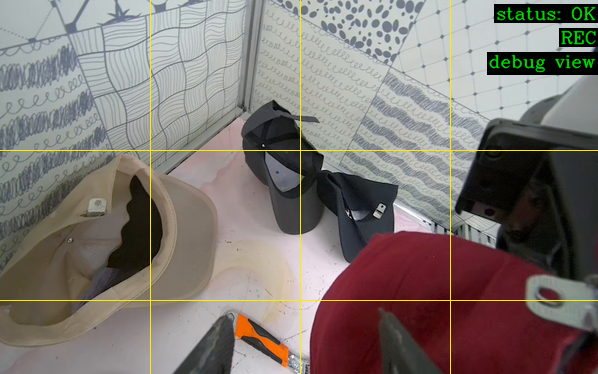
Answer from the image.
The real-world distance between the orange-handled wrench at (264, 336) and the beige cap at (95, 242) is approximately 30 centimetres.
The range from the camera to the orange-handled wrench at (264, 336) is 38 centimetres.
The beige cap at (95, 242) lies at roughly 40 centimetres from the camera.
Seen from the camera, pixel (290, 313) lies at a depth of 42 centimetres.
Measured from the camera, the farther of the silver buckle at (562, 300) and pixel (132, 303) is pixel (132, 303).
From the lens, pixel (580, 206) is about 10 centimetres away.
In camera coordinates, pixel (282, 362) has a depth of 37 centimetres.
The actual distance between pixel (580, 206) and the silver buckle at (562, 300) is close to 5 centimetres.
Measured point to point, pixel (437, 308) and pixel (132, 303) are 37 centimetres apart.
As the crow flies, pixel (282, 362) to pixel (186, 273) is 20 centimetres.
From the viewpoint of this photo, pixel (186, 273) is 40 centimetres away.
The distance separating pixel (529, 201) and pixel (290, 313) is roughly 38 centimetres.
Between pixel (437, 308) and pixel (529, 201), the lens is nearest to pixel (437, 308).
